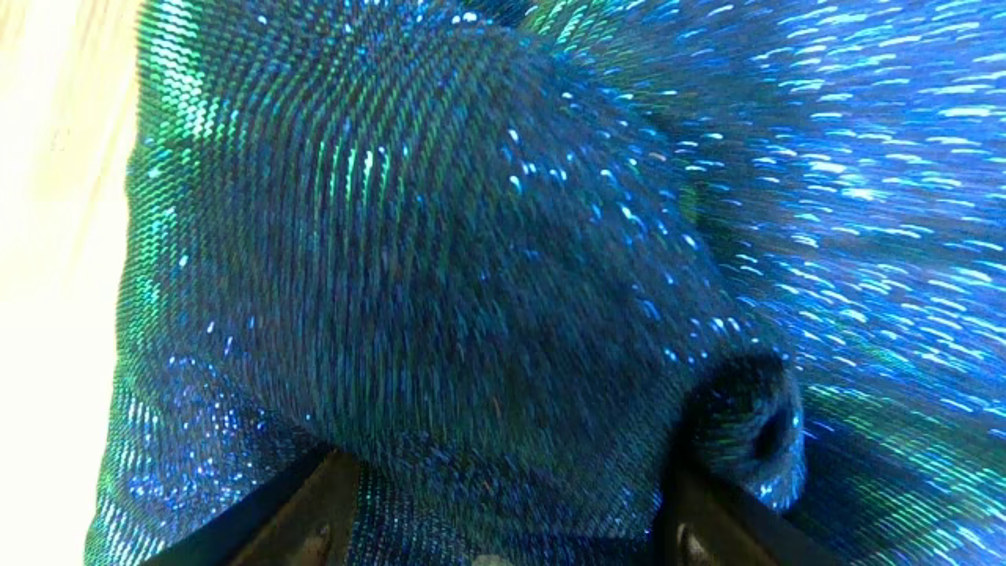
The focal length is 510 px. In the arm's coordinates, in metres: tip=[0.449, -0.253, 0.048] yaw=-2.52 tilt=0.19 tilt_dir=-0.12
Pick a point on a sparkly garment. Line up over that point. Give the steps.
Sparkly garment: at (411, 327)
Spot straight below the gripper: (501, 465)
Offset right in the picture ~ -0.015 m
Offset up in the picture ~ 0.027 m
Picture right, in the arm's axes = (cos(yaw), sin(yaw)) = (cos(-2.52), sin(-2.52)) = (-0.813, -0.582)
Picture up, in the arm's axes = (-sin(yaw), cos(yaw)) = (0.582, -0.813)
Move = offset right * picture right + offset up * picture up = -0.015 * (-0.813, -0.582) + 0.027 * (0.582, -0.813) = (0.028, -0.013) m
Goal = tip + move = (0.449, -0.253) + (0.028, -0.013) = (0.477, -0.266) m
Length of the move = sqrt(0.028**2 + (-0.013)**2) = 0.031 m
Lined up already (within 0.02 m)? 0.031 >= 0.02, so no
